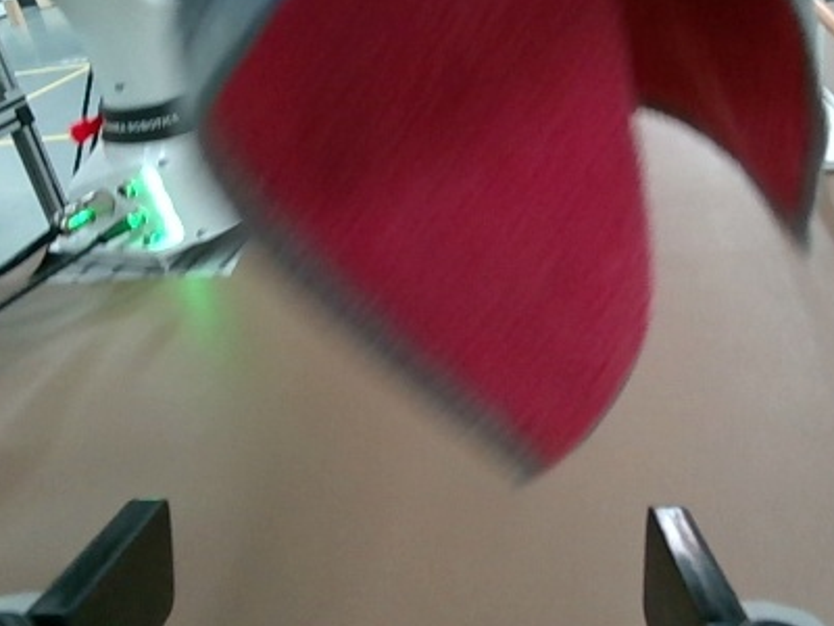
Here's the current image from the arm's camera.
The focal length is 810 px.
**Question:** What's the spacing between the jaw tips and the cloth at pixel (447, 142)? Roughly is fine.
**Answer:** roughly 8 centimetres

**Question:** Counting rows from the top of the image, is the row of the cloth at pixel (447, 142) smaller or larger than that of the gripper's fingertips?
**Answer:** smaller

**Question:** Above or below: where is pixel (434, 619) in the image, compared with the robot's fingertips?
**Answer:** below

